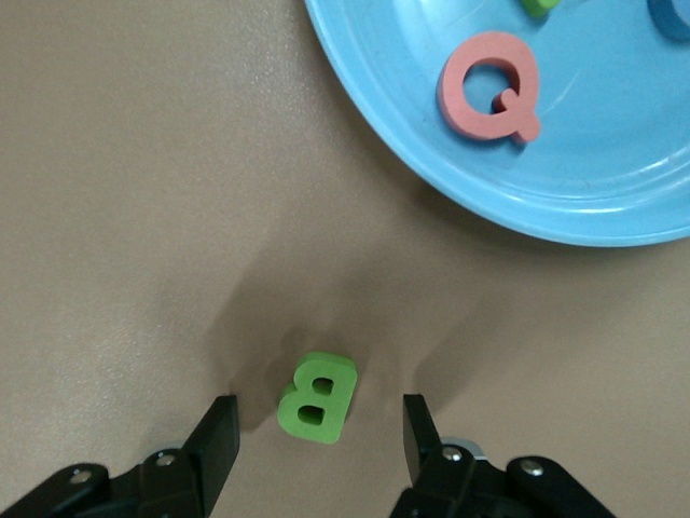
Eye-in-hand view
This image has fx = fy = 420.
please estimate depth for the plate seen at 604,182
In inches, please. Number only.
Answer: 5.7
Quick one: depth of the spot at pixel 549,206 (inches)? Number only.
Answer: 5.4
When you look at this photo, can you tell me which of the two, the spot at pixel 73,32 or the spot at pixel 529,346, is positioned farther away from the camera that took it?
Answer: spot at pixel 529,346
